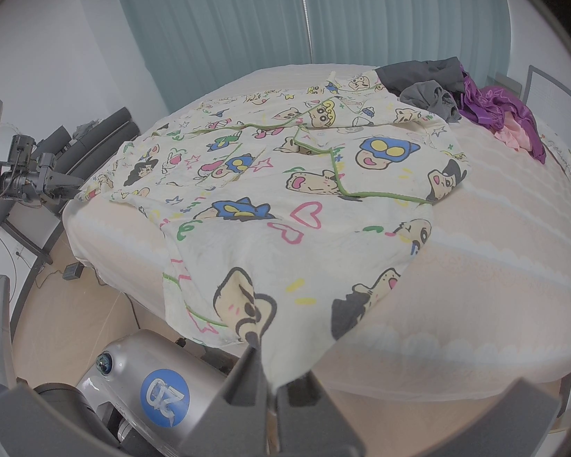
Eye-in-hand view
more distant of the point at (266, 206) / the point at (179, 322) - The point at (266, 206)
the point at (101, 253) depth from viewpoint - 163 mm
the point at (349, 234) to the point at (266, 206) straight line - 62 mm
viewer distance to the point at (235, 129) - 258 mm
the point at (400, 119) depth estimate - 213 mm
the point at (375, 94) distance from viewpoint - 303 mm
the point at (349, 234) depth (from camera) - 102 mm
